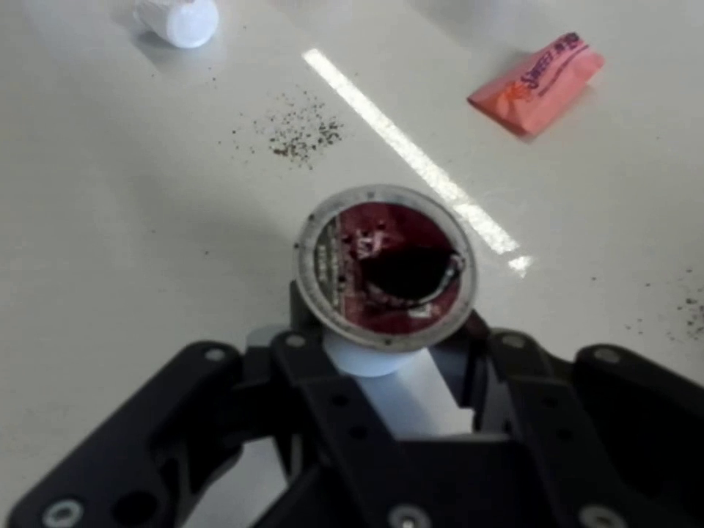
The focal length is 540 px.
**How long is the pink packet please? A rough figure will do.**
5 cm

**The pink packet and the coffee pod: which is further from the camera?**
The pink packet

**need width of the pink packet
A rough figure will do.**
3 cm

